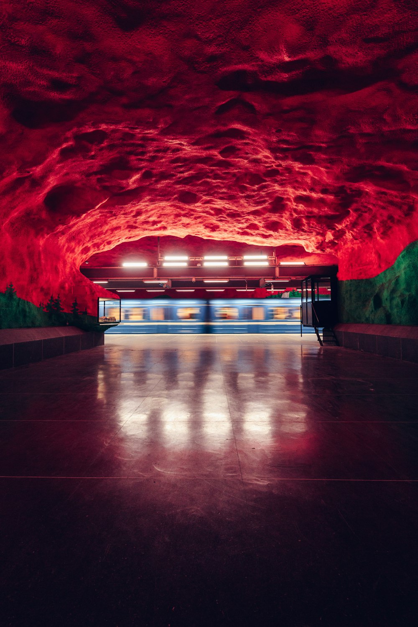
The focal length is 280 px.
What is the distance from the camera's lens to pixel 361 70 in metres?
3.25

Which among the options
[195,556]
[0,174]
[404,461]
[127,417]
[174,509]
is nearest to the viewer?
[195,556]

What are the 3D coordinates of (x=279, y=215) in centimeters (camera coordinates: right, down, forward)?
(193, -266, 760)

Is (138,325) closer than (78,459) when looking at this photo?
No

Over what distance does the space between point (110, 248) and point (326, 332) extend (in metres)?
8.26

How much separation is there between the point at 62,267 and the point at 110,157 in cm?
437

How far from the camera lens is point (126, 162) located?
4957mm

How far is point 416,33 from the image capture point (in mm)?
2855

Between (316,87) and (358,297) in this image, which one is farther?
(358,297)

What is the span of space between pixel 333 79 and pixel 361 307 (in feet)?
22.7

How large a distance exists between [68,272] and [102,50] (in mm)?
6500

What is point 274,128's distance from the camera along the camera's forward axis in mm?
4152

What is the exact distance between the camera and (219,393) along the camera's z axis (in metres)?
3.73

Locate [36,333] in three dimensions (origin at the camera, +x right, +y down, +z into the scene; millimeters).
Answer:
(-4147, 478, 6707)

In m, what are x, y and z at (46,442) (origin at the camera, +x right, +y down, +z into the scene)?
(-1.34, 1.06, 2.31)

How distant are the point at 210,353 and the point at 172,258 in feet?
19.0

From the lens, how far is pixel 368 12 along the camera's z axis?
8.93ft

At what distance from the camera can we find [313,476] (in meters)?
1.79

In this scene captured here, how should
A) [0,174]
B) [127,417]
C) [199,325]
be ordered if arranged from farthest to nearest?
[199,325] → [0,174] → [127,417]

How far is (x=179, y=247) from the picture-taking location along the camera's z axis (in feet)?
40.3

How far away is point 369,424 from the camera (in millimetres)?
2670

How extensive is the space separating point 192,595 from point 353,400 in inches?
119

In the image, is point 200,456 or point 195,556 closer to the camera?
point 195,556
